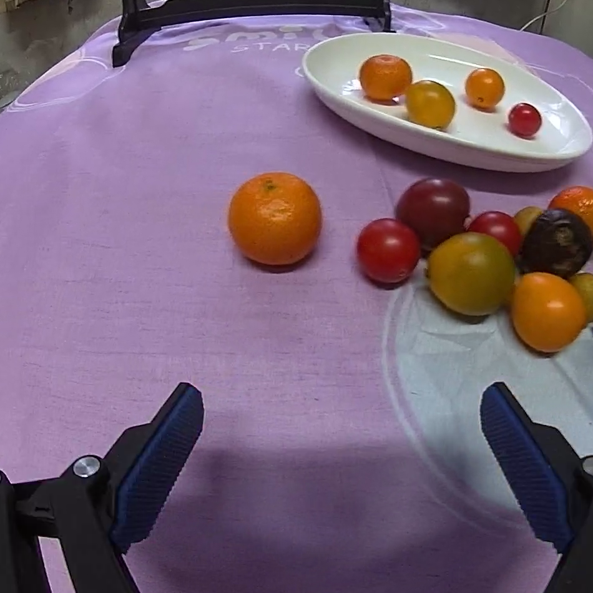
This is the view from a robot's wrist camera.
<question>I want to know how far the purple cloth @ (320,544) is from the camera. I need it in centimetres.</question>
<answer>11.4</answer>
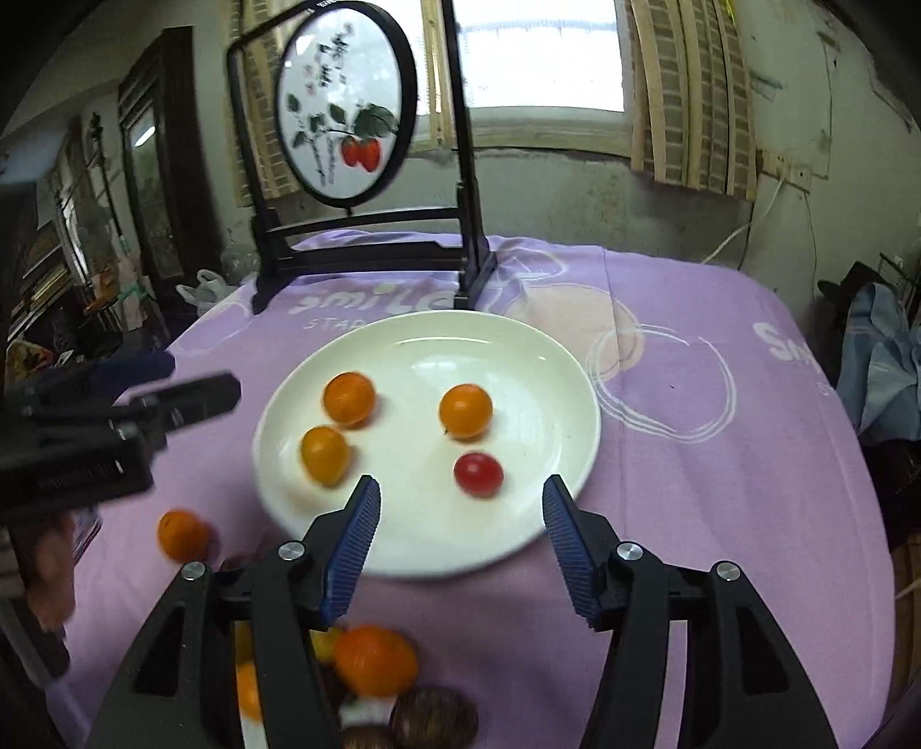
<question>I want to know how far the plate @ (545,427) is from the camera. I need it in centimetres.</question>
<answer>25.9</answer>
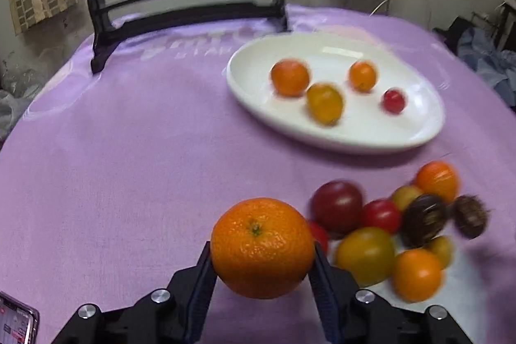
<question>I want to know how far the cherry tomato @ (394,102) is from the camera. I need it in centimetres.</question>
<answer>24.3</answer>
